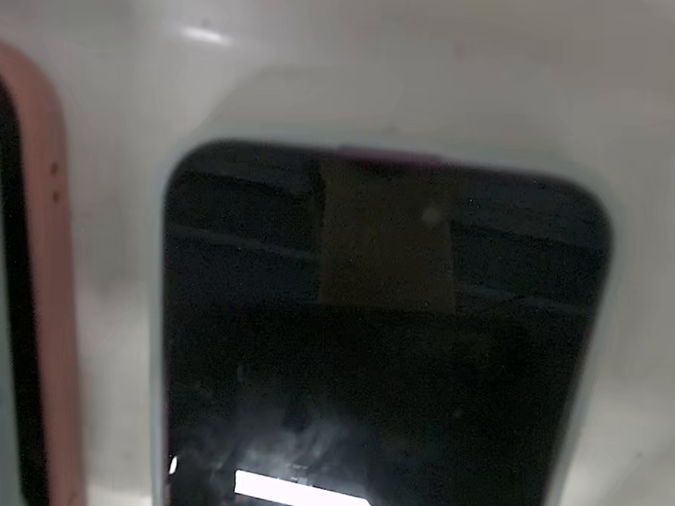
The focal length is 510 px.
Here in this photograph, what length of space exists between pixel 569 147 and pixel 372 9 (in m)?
0.037

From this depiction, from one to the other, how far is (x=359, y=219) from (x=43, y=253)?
0.055 meters

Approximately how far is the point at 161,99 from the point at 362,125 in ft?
0.110

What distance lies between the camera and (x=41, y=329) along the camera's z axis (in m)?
0.088

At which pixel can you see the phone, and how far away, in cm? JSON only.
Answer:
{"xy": [376, 420], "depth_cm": 9.4}

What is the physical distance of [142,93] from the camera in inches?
3.41

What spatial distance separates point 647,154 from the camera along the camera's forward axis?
8.4cm

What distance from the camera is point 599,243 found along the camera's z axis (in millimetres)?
86

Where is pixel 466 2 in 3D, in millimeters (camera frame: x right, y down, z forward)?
(19, -34, 81)

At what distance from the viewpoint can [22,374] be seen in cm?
8.4

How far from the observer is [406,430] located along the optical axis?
94 mm

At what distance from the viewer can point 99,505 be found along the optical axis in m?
0.104

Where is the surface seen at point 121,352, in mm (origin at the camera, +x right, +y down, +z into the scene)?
(-43, 19, 97)

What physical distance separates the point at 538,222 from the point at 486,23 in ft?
0.097

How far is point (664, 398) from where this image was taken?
0.302 ft
